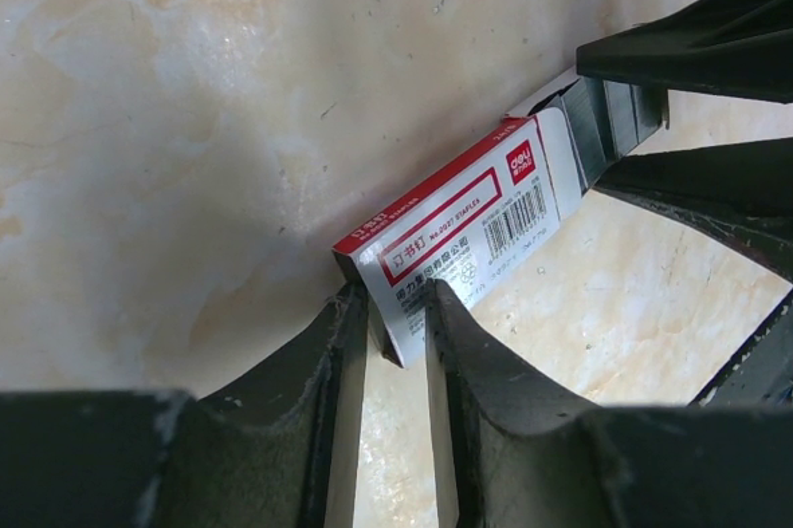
Which side would I find the box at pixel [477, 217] on relative to my fingers, left or right? Use a full sentence.
Measured against the claw, the box lies right.
Along the direction of approach, how far does the box lie ahead of the tips? Use a full sentence.
The remaining forward travel before the fingers are even with the box is 2.0 cm.
